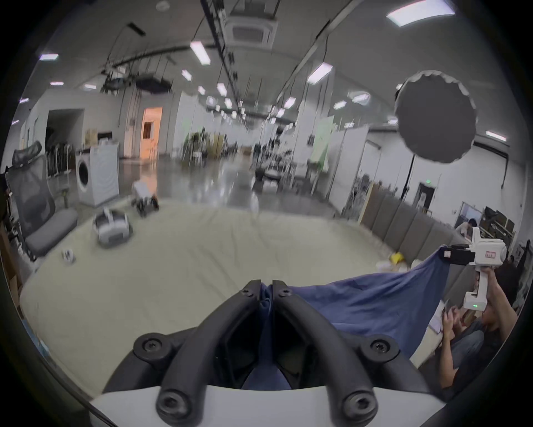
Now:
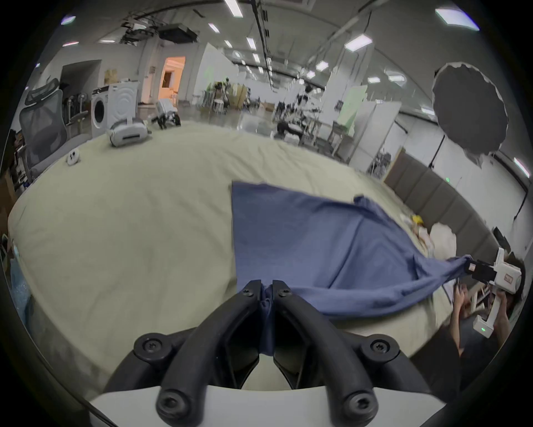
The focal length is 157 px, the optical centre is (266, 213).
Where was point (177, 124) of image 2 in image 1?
[156, 207]
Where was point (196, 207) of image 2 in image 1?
[184, 323]
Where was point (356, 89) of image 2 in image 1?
[324, 121]
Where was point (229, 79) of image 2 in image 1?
[205, 128]
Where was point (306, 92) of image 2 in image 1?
[278, 135]
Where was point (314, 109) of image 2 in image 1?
[288, 151]
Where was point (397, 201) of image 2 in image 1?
[375, 242]
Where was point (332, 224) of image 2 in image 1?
hidden
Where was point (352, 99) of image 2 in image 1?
[322, 132]
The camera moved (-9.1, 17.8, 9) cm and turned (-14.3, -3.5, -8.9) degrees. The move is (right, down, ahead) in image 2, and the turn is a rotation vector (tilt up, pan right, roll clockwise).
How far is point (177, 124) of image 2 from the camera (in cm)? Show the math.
In image 1: (156, 207)
Lens distortion: too large to triangulate
Estimated depth ≈ 74.6 cm
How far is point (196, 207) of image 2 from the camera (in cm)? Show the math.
In image 1: (184, 323)
Lens distortion: too large to triangulate
Estimated depth ≈ 29.2 cm
